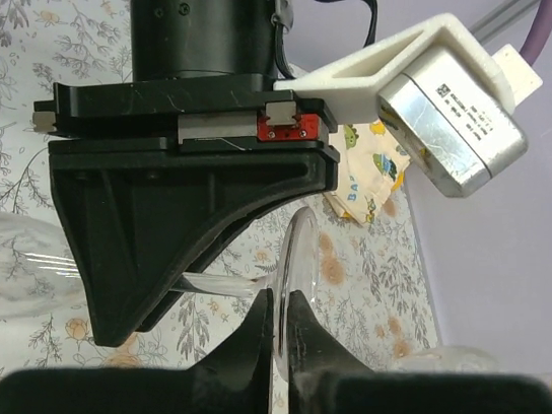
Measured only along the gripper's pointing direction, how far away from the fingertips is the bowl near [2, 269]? 110 millimeters
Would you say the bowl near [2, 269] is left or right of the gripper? left
